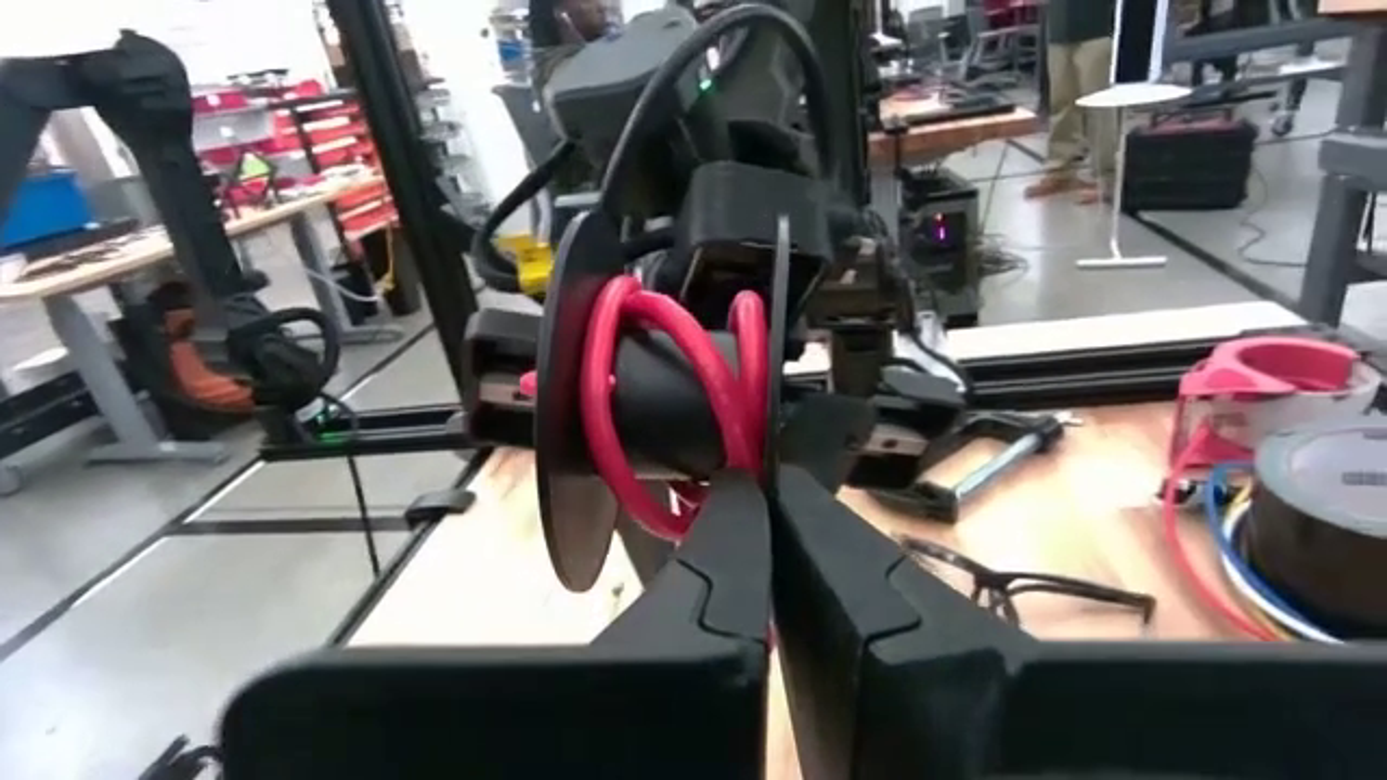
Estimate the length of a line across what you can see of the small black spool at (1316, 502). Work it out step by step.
Real size ≈ 10.6 cm
Opposite edges: (1316, 425), (1316, 622)
Size in the image = 622 - 425 = 197 px
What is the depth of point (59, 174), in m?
2.687
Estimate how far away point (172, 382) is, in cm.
276.0
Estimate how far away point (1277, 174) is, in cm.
370.1
